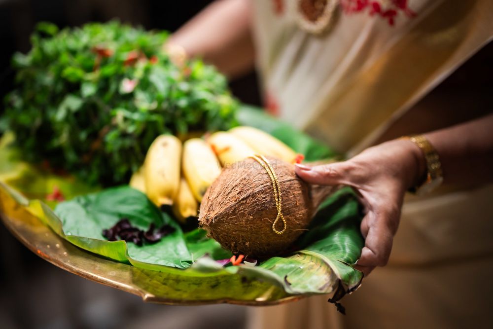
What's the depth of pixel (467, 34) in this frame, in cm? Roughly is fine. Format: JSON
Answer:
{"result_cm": 60}
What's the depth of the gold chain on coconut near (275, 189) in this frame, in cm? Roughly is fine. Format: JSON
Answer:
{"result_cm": 51}
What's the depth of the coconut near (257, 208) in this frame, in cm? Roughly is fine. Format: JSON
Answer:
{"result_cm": 50}
